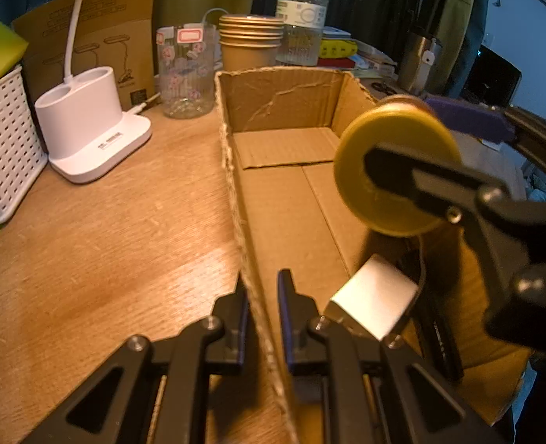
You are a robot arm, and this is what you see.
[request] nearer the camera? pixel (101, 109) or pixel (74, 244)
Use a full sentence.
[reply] Comparing how far pixel (101, 109) and pixel (74, 244) are from the camera, the nearer is pixel (74, 244).
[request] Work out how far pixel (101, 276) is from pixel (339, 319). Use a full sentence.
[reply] distance from pixel (101, 276) to pixel (339, 319) is roughly 13.9 cm
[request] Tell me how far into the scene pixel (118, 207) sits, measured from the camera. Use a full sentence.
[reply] From where the picture was taken, pixel (118, 207) is about 15.1 cm away.
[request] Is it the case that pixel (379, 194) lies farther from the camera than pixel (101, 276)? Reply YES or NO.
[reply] NO
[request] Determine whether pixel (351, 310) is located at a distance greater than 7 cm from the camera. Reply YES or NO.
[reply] YES
